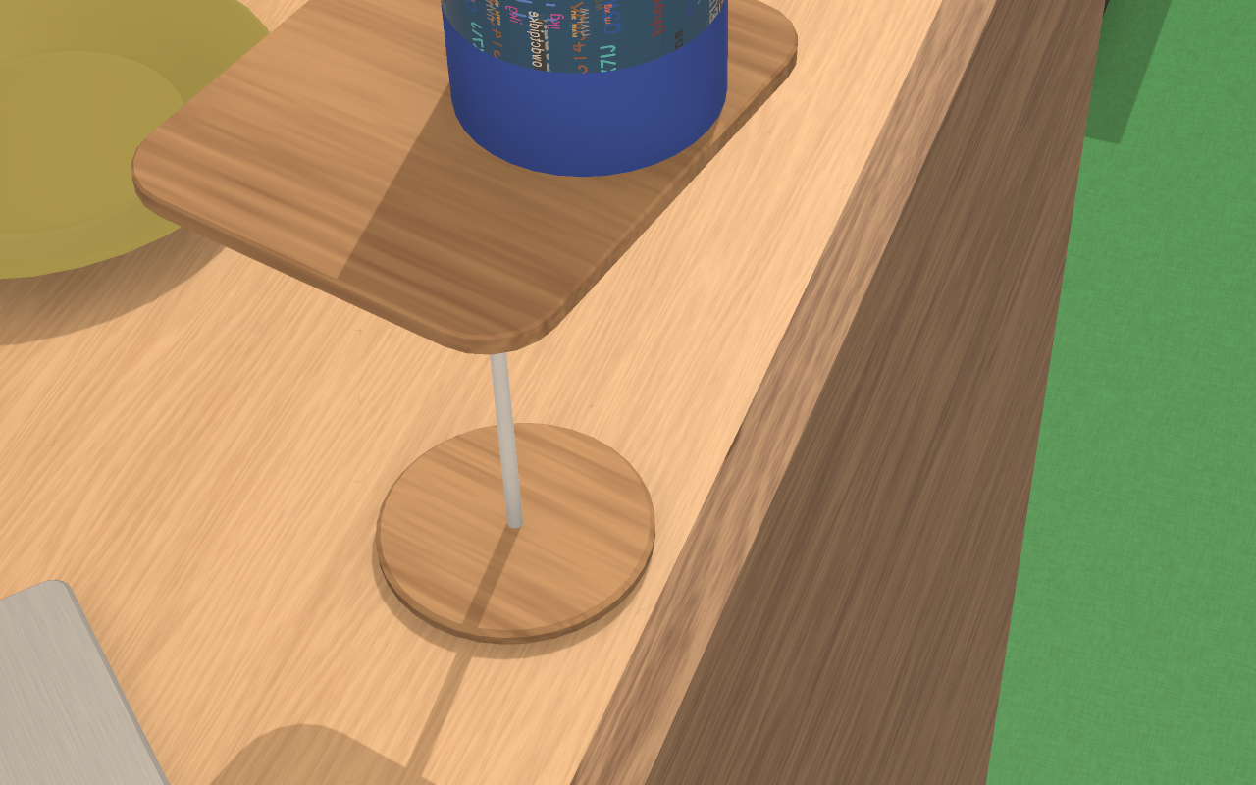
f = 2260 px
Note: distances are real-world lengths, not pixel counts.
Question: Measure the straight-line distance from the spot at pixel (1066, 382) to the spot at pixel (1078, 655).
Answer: 12.8 inches

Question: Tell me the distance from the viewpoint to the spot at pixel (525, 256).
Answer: 26.2 inches

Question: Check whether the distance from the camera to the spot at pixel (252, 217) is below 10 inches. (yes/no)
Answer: no

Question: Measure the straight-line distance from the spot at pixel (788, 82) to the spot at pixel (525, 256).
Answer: 16.6 inches

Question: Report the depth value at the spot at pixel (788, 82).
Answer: 41.8 inches

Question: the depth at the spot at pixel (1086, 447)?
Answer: 82.7 inches

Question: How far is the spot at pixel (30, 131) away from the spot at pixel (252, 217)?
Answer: 16.0 inches

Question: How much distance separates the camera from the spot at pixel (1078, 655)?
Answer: 76.3 inches

